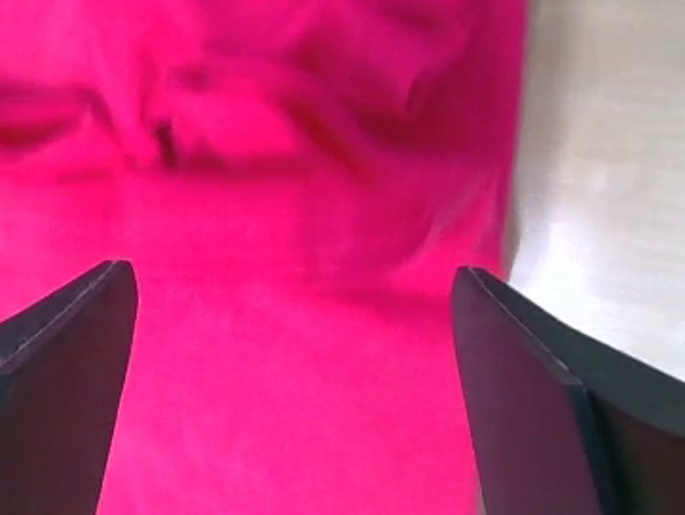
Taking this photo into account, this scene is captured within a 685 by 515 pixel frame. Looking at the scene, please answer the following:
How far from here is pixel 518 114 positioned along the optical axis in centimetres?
21.0

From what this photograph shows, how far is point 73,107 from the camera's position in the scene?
0.807 feet

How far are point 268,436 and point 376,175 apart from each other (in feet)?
0.347

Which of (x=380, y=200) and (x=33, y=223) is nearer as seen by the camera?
(x=380, y=200)

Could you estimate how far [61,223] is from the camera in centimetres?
25.8

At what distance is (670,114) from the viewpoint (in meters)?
0.202

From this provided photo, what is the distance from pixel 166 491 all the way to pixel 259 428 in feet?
0.177

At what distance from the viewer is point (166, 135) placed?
0.784ft

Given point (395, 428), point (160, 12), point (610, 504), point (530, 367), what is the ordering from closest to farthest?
point (610, 504) → point (530, 367) → point (160, 12) → point (395, 428)

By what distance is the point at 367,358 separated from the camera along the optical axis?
24.1cm

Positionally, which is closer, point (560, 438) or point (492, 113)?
point (560, 438)

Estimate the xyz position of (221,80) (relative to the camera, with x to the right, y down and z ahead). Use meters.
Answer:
(-0.037, -0.054, 0.220)

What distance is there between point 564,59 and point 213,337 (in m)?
0.147

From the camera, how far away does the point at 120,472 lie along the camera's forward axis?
11.70 inches

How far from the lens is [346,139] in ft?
0.691

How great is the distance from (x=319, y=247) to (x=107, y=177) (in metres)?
0.079

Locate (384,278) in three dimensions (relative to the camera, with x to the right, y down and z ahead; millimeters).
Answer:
(13, 6, 229)

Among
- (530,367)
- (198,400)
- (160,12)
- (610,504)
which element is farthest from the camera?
(198,400)

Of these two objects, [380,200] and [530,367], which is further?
[380,200]

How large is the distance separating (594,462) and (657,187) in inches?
5.87

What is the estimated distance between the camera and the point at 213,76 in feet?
0.725

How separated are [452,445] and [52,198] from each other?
158 millimetres

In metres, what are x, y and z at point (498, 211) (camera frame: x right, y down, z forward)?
(0.045, -0.013, 0.217)
